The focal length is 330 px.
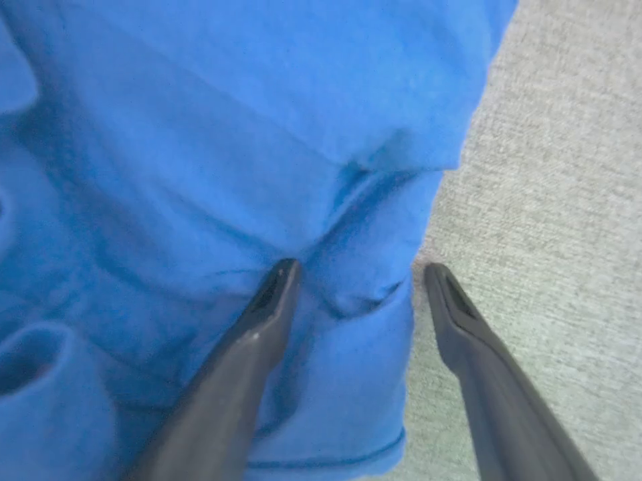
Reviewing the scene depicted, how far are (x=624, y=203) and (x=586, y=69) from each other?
0.131ft

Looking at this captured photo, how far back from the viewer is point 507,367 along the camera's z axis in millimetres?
66

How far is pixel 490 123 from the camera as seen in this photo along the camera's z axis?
90 millimetres

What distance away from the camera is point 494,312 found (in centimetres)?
9.0

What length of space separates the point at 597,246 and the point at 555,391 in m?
0.043

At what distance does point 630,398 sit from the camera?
84 mm

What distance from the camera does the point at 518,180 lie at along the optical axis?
0.089 meters

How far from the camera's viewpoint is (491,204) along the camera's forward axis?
9.0cm

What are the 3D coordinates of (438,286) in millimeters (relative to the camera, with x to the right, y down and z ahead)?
(32, 13, 88)

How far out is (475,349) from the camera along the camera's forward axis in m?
0.072

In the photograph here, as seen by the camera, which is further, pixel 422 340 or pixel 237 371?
pixel 422 340

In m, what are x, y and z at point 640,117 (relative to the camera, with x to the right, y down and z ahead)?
(0.091, -0.035, 0.084)

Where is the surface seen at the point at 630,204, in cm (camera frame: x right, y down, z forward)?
(8.7, -1.0, 8.4)

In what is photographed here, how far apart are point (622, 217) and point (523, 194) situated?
2.9 centimetres

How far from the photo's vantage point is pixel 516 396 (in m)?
0.060

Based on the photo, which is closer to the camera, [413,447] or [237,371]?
[237,371]

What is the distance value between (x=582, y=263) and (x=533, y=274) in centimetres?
1.4

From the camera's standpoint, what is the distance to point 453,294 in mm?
86

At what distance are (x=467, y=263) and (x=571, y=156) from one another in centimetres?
4.2

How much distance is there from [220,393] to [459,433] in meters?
0.070
